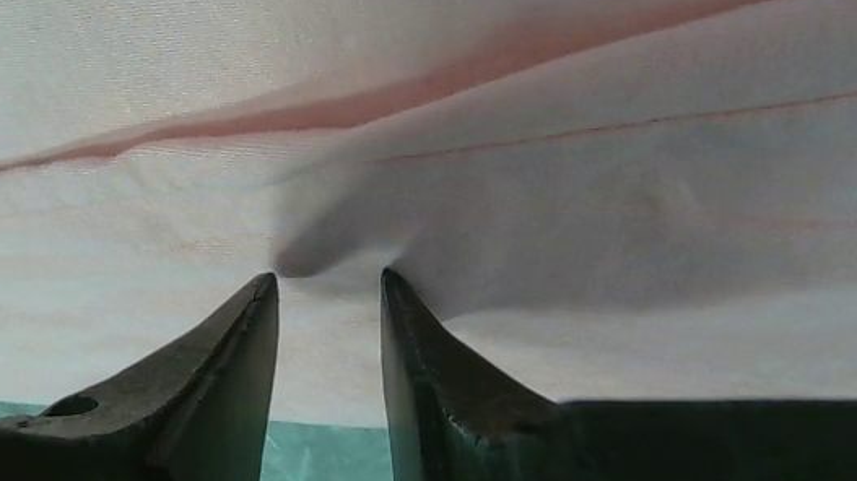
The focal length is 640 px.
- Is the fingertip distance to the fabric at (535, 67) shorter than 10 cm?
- yes
